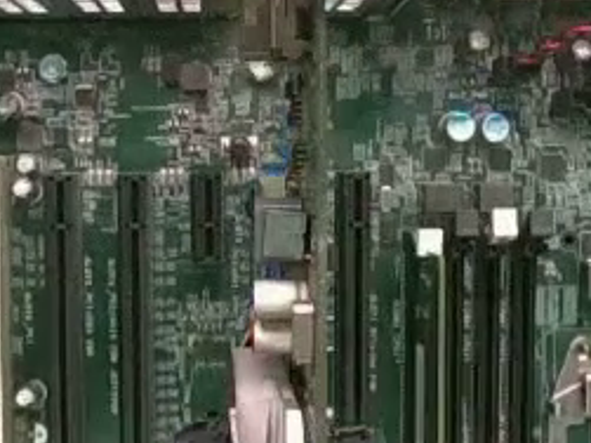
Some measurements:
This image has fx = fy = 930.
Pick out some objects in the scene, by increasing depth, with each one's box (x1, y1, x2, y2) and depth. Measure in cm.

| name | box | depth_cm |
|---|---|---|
| black memory slot | [332, 172, 372, 427] | 25.7 |
| black expansion slot | [188, 170, 224, 262] | 25.8 |

